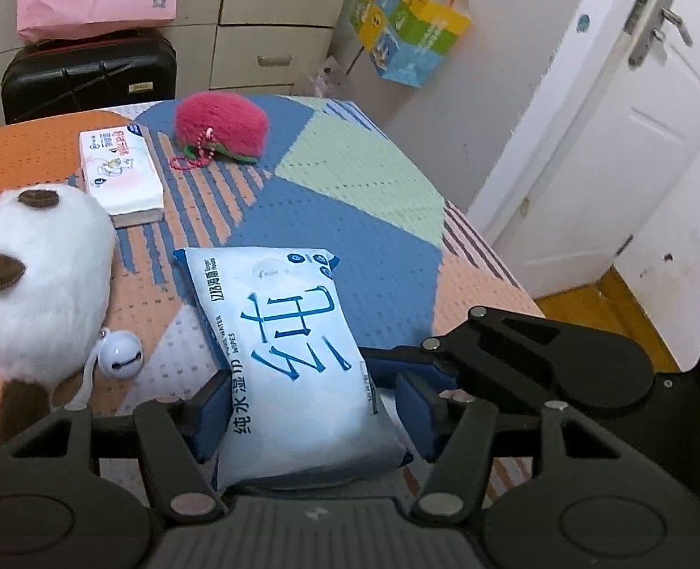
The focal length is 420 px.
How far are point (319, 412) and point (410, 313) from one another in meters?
0.10

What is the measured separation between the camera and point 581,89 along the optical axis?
0.63m

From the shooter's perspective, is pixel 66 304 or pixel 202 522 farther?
pixel 66 304

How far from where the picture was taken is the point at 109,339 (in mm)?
151

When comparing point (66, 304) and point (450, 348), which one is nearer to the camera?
point (66, 304)

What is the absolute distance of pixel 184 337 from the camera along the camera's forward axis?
0.593 feet

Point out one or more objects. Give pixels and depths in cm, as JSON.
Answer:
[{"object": "small white charm", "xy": [123, 356], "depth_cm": 15.1}, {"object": "black suitcase", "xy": [88, 74], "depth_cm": 57.6}, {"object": "patchwork table cover", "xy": [365, 206], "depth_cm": 28.3}, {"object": "white plush", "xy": [26, 284], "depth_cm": 11.2}, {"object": "wet-wipe pack", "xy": [292, 364], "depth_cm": 15.4}, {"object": "pink fuzzy pouch", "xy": [220, 125], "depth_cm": 24.5}]

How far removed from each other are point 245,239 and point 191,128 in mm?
88

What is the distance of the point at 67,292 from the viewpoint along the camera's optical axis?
0.13 m

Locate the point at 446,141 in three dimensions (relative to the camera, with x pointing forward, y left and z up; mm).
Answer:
(826, -202, 293)

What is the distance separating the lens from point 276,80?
108.0cm

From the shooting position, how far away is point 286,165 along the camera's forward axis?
0.945ft

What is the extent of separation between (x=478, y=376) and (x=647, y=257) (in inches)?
62.36

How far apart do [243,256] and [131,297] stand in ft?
0.20

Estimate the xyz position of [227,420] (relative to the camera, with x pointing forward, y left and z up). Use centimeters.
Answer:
(13.3, 4.1, -4.6)

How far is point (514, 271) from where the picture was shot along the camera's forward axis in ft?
3.50

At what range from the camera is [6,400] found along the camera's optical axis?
0.370 feet

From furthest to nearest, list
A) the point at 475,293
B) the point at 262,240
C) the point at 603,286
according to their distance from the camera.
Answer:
1. the point at 603,286
2. the point at 475,293
3. the point at 262,240
